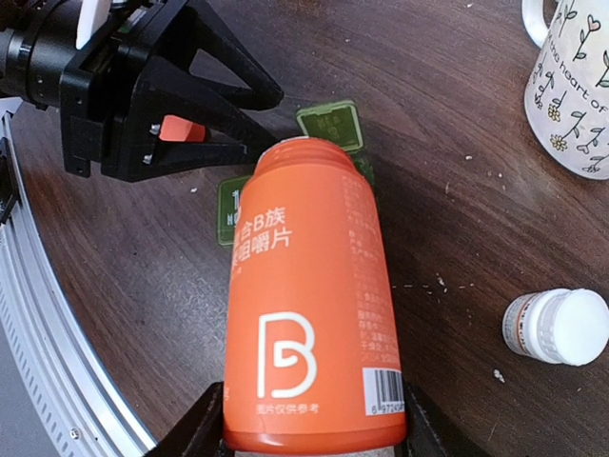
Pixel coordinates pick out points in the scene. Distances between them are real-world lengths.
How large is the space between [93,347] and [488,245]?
11.34 inches

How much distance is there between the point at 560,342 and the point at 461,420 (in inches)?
3.05

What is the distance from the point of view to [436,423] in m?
0.07

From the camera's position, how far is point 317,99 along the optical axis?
211 millimetres

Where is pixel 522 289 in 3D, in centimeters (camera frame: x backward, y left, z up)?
(-14.6, -11.5, -3.4)

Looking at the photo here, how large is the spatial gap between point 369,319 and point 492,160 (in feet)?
0.47

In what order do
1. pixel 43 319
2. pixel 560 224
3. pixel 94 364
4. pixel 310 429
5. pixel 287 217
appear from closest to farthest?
pixel 310 429 < pixel 287 217 < pixel 560 224 < pixel 94 364 < pixel 43 319

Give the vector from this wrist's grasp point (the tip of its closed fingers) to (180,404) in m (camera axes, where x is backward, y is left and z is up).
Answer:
(-0.085, 0.085, -0.061)

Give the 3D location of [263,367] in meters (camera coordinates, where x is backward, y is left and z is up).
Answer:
(-0.070, 0.011, -0.033)

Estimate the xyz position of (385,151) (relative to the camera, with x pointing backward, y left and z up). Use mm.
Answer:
(-188, -46, 45)

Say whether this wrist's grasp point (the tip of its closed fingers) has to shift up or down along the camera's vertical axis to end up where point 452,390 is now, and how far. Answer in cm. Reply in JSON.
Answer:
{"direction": "down", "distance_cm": 3.1}

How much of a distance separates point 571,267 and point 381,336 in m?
0.14

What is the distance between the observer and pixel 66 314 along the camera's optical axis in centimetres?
22.4

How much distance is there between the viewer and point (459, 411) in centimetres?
13.7

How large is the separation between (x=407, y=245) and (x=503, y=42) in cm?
17.8

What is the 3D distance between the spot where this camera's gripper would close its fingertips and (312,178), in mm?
69

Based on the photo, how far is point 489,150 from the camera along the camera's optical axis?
6.72 inches

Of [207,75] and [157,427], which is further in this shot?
[207,75]

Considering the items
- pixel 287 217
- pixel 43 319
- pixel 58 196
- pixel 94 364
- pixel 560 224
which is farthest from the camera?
pixel 58 196

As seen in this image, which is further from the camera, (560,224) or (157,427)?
(157,427)

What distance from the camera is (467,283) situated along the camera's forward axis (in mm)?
155

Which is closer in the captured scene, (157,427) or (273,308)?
(273,308)

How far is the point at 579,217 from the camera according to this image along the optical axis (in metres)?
0.14

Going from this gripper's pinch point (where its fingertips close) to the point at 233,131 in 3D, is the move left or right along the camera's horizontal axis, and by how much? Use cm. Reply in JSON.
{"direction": "left", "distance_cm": 3.5}

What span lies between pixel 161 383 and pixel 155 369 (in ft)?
0.03

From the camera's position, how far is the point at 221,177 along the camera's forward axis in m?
0.21

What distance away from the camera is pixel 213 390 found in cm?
8.4
